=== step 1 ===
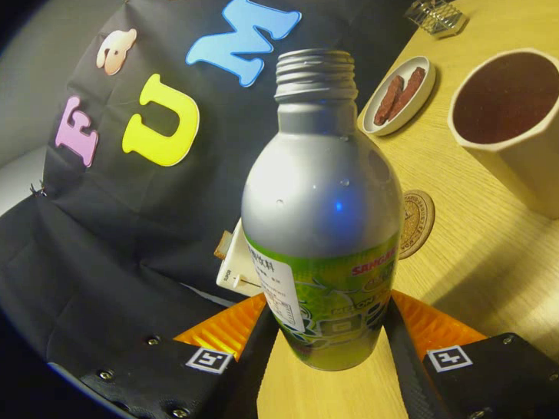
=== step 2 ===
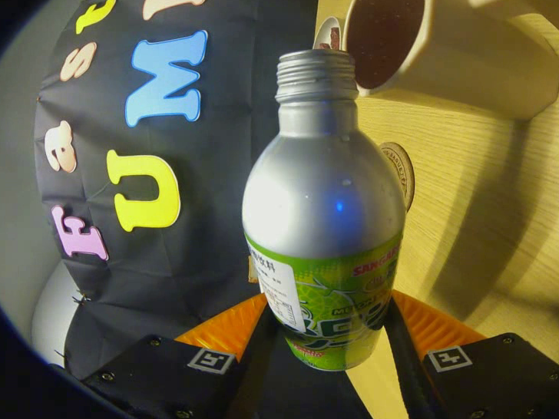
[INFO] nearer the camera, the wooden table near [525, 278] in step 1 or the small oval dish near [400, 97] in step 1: wooden table
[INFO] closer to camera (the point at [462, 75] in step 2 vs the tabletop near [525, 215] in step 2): point at [462, 75] in step 2
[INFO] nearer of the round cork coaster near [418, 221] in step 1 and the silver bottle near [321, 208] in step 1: silver bottle
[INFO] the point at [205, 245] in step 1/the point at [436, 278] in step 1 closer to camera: point at [436, 278] in step 1
